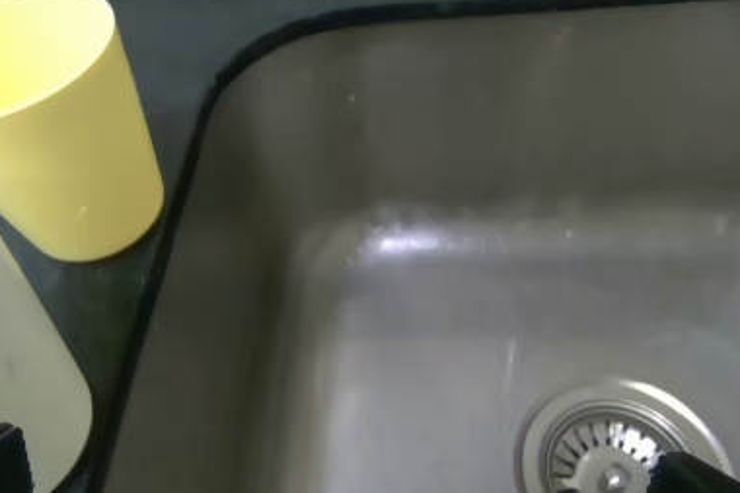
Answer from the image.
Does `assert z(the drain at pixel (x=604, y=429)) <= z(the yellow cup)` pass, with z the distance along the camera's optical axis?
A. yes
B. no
B. no
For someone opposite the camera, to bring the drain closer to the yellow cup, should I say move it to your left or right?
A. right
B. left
A. right
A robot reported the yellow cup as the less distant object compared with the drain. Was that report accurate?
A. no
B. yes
B. yes
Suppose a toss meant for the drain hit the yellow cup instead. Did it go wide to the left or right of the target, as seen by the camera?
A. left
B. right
A. left
